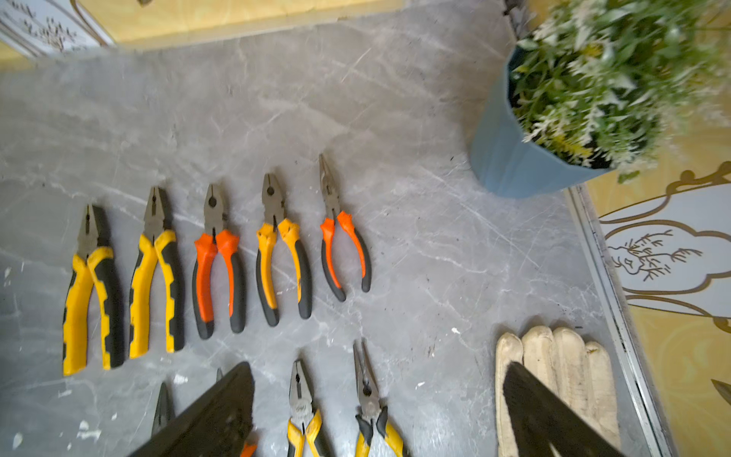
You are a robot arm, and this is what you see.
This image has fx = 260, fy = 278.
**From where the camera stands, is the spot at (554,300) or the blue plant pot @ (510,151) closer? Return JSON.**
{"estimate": "blue plant pot @ (510,151)"}

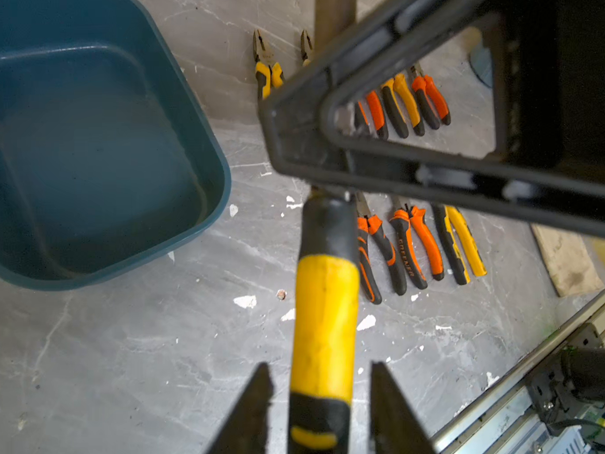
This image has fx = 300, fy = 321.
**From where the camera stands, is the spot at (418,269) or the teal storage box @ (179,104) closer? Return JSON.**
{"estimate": "teal storage box @ (179,104)"}

